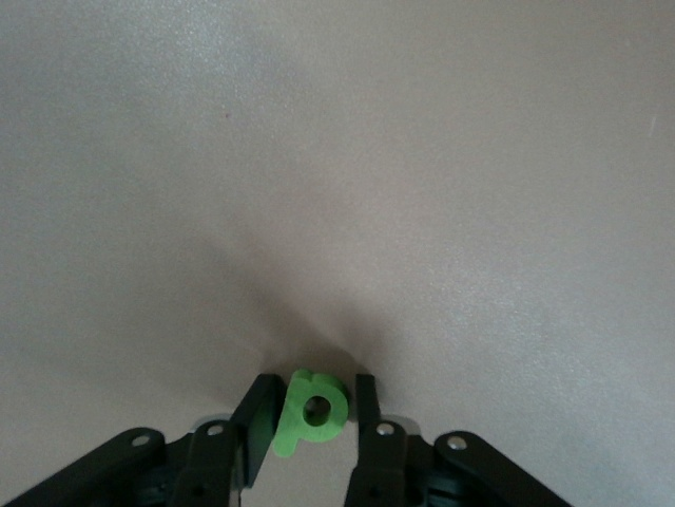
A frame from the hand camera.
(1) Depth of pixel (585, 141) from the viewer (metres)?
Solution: 0.147
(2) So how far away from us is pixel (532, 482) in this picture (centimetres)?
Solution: 9.4
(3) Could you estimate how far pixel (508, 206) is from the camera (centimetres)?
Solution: 14.9
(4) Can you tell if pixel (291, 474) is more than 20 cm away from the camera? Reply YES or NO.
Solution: NO
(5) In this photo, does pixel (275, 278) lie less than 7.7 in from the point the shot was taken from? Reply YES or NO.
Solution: YES
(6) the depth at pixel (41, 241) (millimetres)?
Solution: 145
